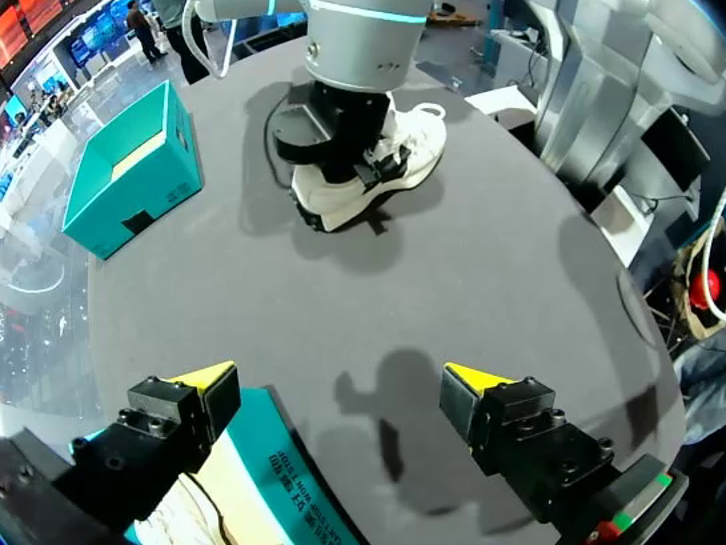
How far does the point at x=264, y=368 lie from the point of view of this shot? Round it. 13 in or so.
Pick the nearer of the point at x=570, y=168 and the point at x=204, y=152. Should be the point at x=204, y=152.
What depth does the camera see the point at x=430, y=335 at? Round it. The camera is 14 in from the point at x=430, y=335.
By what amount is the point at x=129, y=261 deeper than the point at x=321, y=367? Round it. 3 in.
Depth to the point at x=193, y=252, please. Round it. Approximately 17 in.
